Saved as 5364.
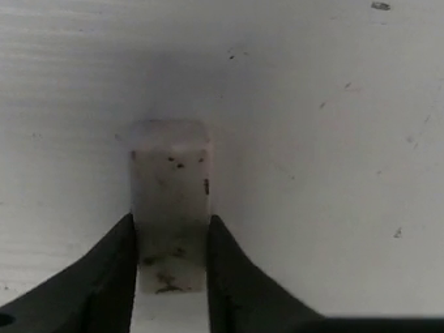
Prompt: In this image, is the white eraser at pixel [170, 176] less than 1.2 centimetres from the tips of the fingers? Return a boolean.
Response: false

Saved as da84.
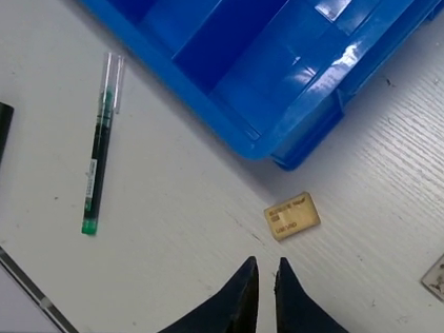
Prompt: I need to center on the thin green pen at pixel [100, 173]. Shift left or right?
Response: left

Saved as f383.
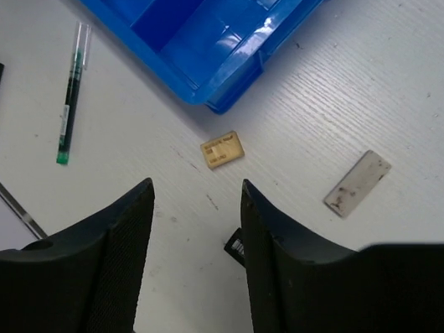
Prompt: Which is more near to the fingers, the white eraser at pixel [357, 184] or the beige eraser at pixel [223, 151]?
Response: the beige eraser

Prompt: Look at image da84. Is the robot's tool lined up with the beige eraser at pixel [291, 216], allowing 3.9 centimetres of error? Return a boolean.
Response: false

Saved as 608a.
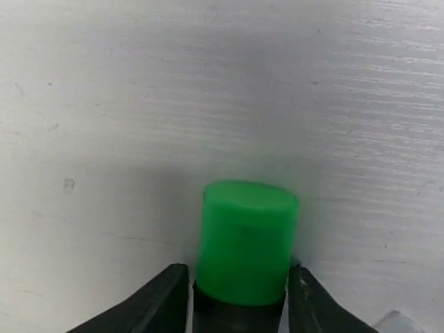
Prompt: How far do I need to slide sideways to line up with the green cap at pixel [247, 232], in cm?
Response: right: 0.4 centimetres

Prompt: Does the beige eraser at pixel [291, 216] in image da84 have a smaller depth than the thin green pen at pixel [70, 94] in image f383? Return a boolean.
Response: true

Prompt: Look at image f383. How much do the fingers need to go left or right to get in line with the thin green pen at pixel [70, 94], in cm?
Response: left: 13.4 centimetres

